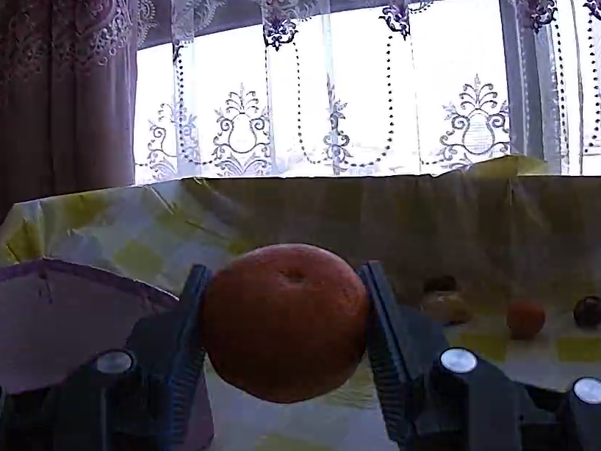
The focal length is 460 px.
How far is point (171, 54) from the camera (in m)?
0.816
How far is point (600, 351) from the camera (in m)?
0.362
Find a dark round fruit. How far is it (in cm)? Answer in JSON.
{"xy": [590, 310], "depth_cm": 41.8}
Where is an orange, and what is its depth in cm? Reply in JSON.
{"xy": [283, 313], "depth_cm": 9.3}
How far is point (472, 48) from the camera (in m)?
0.694
